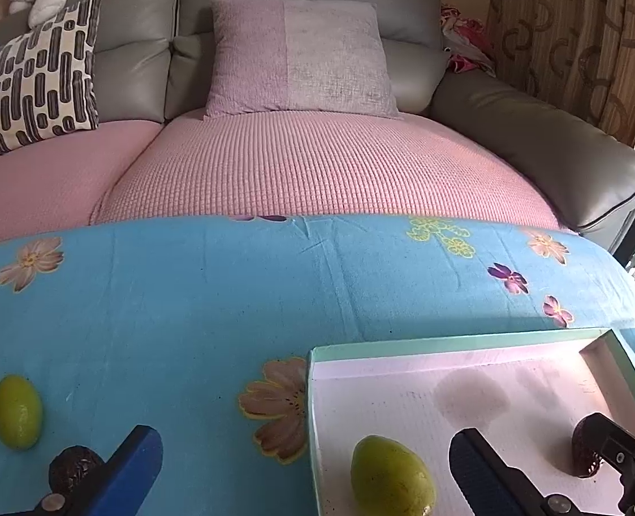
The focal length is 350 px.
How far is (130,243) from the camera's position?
29.8cm

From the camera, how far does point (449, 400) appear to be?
7.95 inches

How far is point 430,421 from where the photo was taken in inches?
7.41

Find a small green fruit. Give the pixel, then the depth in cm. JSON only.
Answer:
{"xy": [16, 411], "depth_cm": 13.7}

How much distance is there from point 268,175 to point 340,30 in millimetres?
490

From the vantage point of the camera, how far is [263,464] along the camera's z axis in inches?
6.40

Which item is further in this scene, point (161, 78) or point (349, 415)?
point (161, 78)

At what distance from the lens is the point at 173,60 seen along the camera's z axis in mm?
758

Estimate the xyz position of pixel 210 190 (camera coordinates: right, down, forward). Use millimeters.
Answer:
(-127, -85, 403)

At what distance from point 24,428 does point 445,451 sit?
26.3cm

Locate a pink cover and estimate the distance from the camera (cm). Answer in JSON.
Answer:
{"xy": [297, 166], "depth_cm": 45.4}

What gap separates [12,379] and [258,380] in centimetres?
17.1

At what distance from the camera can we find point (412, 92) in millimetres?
852

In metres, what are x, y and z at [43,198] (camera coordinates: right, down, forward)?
(-0.400, -0.114, 0.396)

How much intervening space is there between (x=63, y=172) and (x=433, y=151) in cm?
61.8

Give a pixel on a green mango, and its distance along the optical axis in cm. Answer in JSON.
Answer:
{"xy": [390, 484], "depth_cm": 12.7}

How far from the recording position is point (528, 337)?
0.220 meters

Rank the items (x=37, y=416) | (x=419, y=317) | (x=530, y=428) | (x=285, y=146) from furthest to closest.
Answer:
(x=285, y=146) > (x=419, y=317) > (x=530, y=428) > (x=37, y=416)

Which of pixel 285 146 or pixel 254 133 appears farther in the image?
pixel 254 133

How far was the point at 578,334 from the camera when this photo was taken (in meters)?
0.231

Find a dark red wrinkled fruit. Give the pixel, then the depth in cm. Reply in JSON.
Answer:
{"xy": [584, 452], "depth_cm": 15.2}
